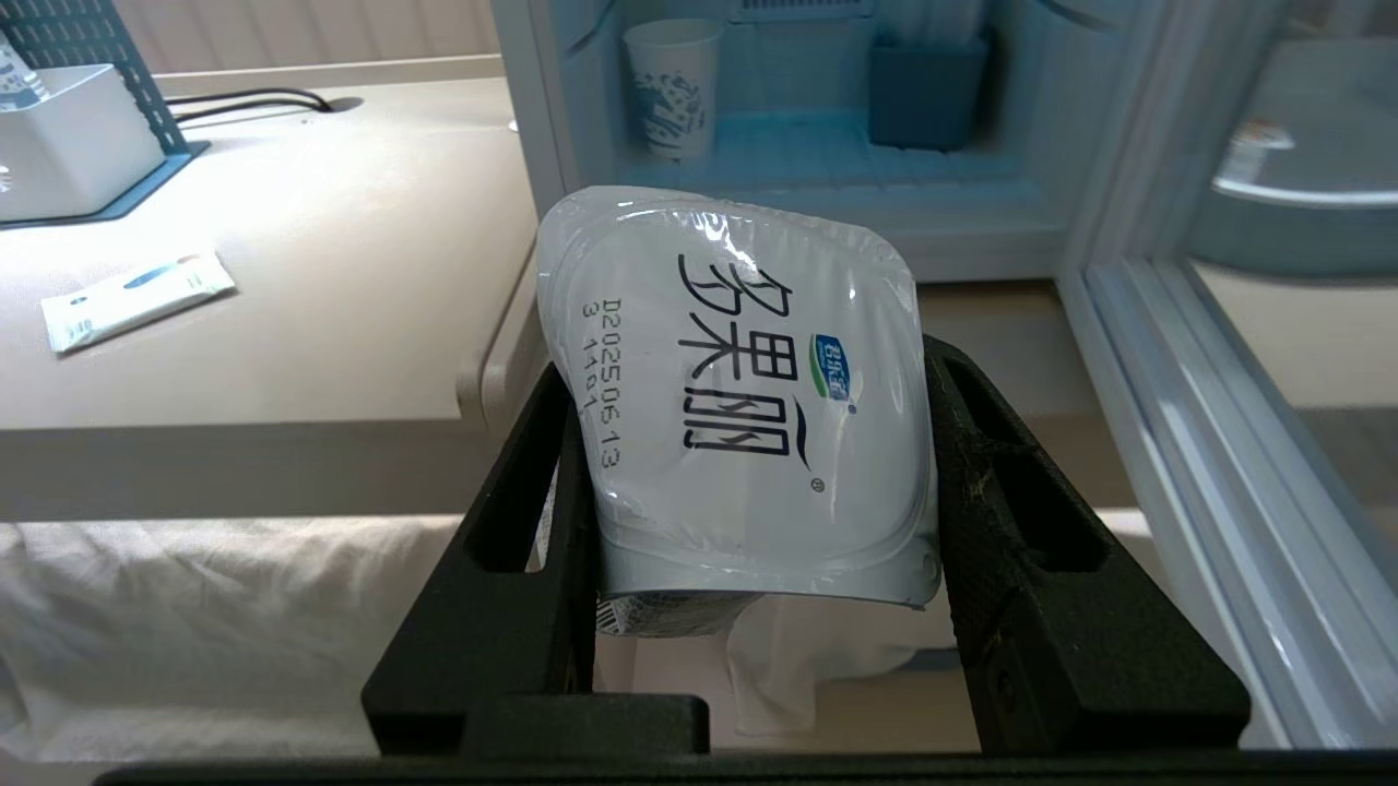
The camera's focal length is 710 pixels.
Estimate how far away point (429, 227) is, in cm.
62.5
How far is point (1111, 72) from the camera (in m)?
0.393
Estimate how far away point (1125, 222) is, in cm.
40.1
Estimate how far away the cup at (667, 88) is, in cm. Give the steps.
True size ≈ 6.1 cm
Edge pixels: (635, 88), (715, 88)
Size in the image = 715 − 635 = 80 px
Depth = focal length × true size / size in the image = 710 × 6.1 / 80 = 54.1 cm
